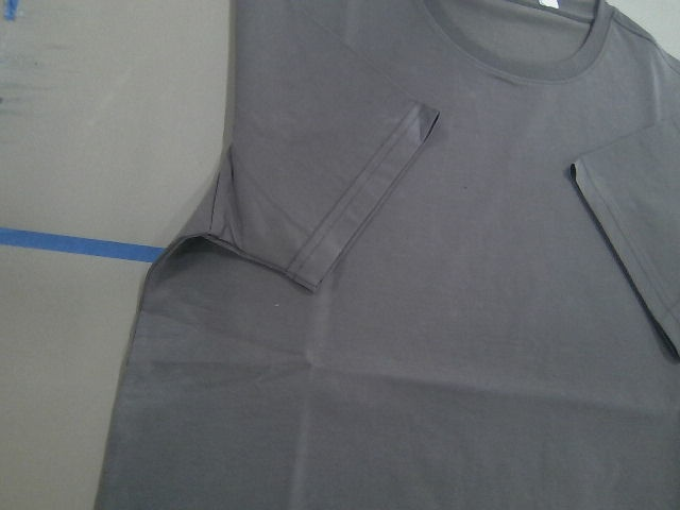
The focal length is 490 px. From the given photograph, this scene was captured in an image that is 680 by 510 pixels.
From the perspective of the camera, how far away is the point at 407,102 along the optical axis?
0.377m

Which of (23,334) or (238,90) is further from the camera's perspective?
(238,90)

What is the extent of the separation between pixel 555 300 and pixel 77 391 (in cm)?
32.1

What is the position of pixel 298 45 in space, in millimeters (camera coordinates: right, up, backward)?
(-32, 158, -367)

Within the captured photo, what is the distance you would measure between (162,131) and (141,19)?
8.6 cm

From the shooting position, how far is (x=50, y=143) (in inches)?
11.99

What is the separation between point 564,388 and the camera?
349mm

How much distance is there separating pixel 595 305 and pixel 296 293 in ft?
0.746

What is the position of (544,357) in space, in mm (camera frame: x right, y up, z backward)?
(145, -71, -352)

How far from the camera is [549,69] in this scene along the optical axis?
0.423 meters

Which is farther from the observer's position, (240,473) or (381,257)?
(381,257)

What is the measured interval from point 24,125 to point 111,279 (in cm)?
11.2

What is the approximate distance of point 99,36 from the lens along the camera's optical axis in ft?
1.083

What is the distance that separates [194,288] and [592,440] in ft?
0.949

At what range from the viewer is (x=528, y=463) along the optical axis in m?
0.329

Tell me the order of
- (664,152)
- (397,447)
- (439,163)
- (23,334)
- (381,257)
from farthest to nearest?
1. (664,152)
2. (439,163)
3. (381,257)
4. (397,447)
5. (23,334)

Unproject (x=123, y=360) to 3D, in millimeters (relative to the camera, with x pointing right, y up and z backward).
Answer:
(-125, -59, -285)

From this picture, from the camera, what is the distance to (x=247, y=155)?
0.334 metres

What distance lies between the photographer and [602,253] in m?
0.386

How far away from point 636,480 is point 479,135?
27.5 cm

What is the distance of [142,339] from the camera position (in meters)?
0.290

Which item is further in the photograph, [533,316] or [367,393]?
[533,316]

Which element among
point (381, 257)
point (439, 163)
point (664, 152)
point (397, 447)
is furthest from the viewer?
point (664, 152)
